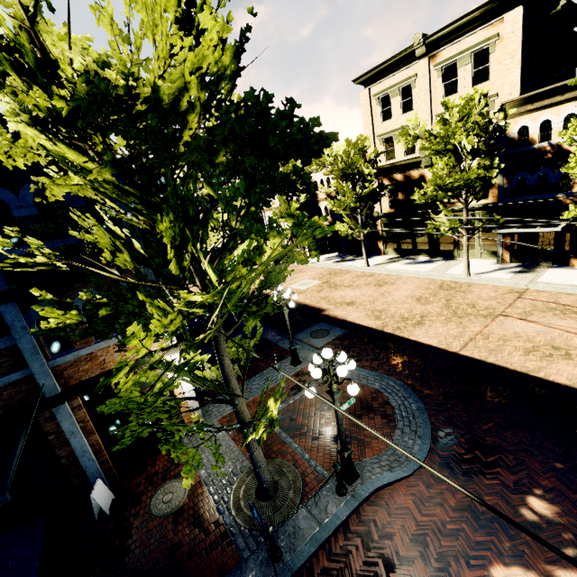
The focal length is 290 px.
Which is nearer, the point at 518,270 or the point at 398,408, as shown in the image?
the point at 398,408

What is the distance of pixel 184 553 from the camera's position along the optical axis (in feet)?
21.0

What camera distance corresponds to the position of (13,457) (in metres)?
6.11

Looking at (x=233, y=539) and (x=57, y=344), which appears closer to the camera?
(x=233, y=539)

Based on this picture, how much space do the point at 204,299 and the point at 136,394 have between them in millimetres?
3660

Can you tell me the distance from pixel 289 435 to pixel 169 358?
175 inches

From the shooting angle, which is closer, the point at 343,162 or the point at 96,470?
the point at 96,470

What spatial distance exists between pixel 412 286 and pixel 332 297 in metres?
5.33

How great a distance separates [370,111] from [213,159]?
81.4ft

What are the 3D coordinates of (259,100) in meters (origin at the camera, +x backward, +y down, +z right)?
(-3.46, -2.25, -0.35)

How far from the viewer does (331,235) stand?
1305 inches

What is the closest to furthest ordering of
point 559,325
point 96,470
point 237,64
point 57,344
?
point 237,64 → point 57,344 → point 96,470 → point 559,325

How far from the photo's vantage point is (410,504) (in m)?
6.54

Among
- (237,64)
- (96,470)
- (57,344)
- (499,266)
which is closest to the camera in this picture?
(237,64)

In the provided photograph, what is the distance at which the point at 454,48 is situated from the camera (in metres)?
18.3

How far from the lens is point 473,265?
20.2 meters

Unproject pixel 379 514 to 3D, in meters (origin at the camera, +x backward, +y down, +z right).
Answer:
(-6.48, 5.07, 2.03)

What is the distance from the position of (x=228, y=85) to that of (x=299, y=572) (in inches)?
339

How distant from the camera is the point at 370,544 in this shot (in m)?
5.96

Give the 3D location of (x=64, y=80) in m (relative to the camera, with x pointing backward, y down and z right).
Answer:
(-3.23, -2.32, -2.51)

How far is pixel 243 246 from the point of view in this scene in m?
5.94

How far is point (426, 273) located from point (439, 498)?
645 inches

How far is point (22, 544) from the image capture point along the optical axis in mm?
7320
